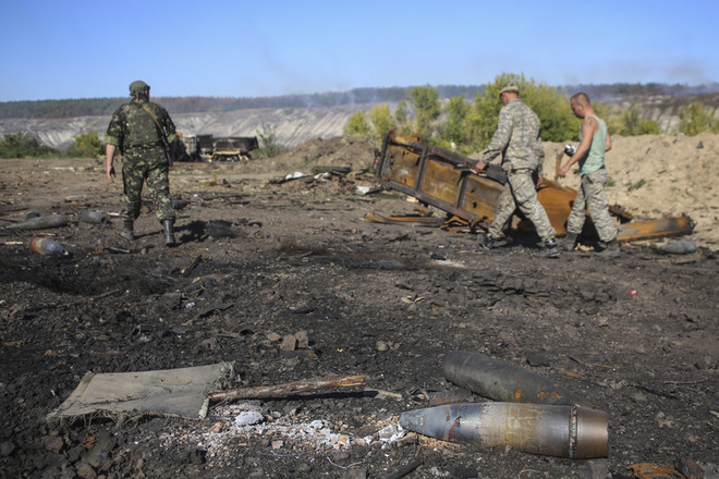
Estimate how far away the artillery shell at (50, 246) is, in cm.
550.8
